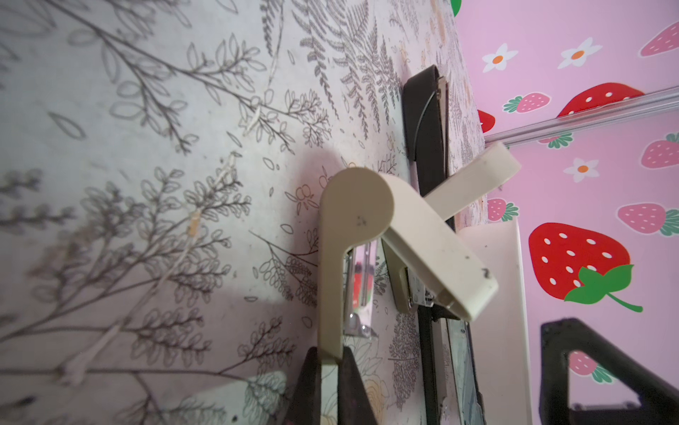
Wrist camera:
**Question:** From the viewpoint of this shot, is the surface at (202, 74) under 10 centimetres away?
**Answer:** Yes

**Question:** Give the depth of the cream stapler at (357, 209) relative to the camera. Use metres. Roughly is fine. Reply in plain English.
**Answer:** The cream stapler at (357, 209) has a depth from the camera of 0.08 metres.

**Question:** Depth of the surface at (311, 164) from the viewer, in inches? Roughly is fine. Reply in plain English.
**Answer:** In camera coordinates, the surface at (311, 164) has a depth of 4 inches.

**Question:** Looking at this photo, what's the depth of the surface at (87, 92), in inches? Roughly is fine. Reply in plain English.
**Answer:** The surface at (87, 92) sits 2 inches from the camera.

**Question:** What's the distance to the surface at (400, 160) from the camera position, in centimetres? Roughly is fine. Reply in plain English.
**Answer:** Seen from the camera, the surface at (400, 160) lies at a depth of 19 centimetres.

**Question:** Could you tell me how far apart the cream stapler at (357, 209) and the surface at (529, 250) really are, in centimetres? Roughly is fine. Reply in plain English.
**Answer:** Measured point to point, the cream stapler at (357, 209) and the surface at (529, 250) are 75 centimetres apart.

